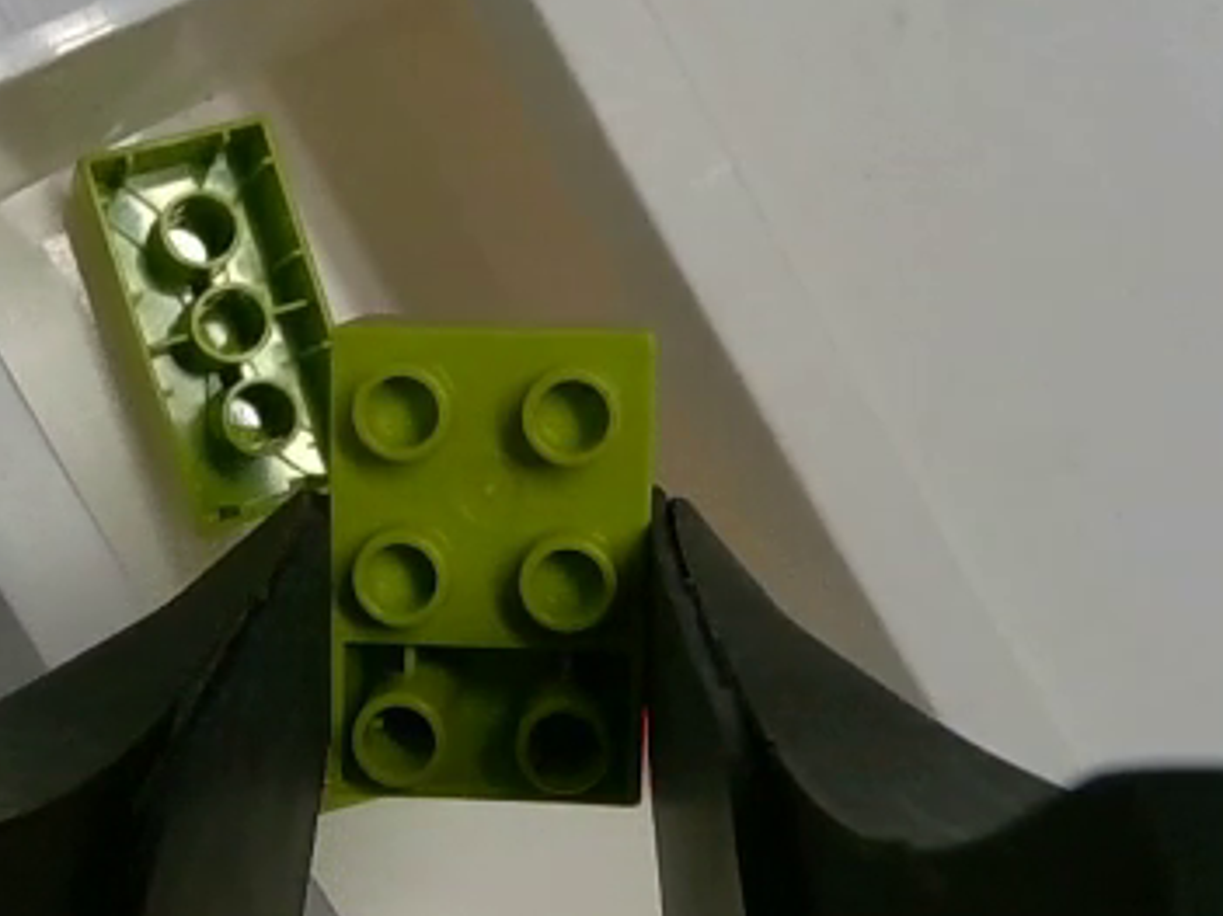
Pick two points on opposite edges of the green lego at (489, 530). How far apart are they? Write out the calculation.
Physical span ≈ 4.6 cm
Endpoints: (486, 794), (492, 327)
Span in pixels = √((492 − 486)² + (794 − 327)²) = 467 px
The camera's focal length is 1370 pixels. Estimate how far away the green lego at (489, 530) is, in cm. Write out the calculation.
Distance = focal length × physical span ÷ span in pixels = 1370 × 4.6 ÷ 467 = 13.5 cm
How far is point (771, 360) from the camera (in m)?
0.187
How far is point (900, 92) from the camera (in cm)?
21.2
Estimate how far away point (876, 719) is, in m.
0.087
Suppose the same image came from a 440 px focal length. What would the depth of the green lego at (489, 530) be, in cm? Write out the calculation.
Distance = focal length × physical span ÷ span in pixels = 440 × 4.6 ÷ 467 = 4.3 cm
